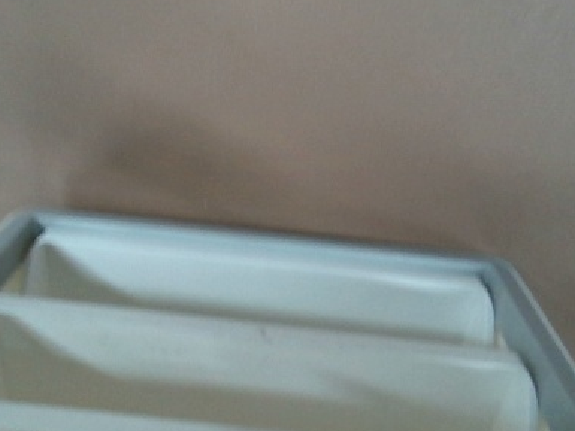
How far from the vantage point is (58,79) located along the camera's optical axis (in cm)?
31.1

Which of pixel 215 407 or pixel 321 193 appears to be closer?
pixel 215 407

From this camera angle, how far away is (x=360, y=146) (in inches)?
12.39

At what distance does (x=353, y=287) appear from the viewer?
0.325 m

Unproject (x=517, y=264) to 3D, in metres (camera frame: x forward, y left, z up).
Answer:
(0.337, -0.132, -0.029)

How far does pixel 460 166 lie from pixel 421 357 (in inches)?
4.31

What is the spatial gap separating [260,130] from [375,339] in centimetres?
12.6

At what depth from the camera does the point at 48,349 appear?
0.266 m

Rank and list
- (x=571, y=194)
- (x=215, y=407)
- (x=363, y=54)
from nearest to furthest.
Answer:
1. (x=215, y=407)
2. (x=363, y=54)
3. (x=571, y=194)

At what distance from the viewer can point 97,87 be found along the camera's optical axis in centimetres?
31.1

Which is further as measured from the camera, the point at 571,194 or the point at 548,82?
the point at 571,194

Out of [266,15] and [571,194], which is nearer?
[266,15]

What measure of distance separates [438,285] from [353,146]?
9.0 centimetres

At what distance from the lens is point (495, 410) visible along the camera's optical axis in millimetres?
269

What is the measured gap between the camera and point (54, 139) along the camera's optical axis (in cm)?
32.5

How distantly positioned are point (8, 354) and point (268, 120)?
17.5 centimetres

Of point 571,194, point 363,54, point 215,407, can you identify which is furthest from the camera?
point 571,194

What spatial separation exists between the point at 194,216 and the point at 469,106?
0.161 metres

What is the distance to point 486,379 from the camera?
0.262 meters

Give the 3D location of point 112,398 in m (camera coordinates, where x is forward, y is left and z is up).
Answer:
(0.275, 0.086, -0.090)

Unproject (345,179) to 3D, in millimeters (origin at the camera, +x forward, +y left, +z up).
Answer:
(323, -32, 19)

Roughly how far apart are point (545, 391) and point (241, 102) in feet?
0.658

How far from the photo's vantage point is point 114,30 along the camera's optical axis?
0.298m
